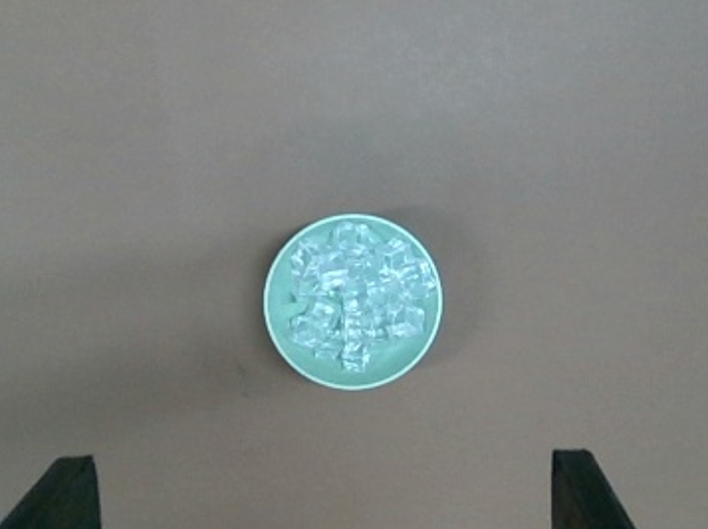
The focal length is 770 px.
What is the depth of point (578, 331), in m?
0.640
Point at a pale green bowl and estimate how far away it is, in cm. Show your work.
Location: (352, 300)
Endpoints: (264, 302), (443, 302)
Apparent size = 443 - 264 = 179 px
Physical size ≈ 13.6 cm
Depth = focal length · physical size / apparent size = 770 · 13.6 / 179 = 58.5 cm
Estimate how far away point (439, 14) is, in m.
0.618
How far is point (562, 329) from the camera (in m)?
0.640
